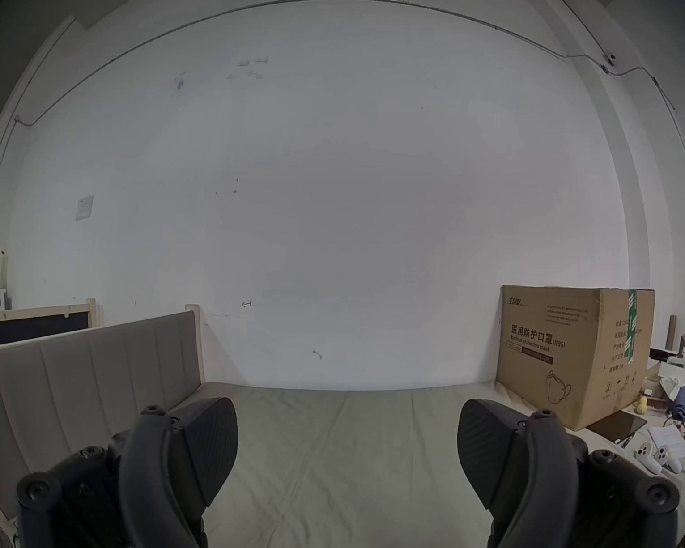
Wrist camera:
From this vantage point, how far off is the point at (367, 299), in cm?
approx. 112.2 cm
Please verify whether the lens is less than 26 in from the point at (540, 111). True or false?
false
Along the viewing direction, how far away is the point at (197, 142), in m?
approx. 1.156 m
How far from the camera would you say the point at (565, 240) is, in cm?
approx. 111.1 cm
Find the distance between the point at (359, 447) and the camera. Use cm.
approx. 63.5 cm
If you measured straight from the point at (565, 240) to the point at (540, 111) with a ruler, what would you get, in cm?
approx. 90.4 cm
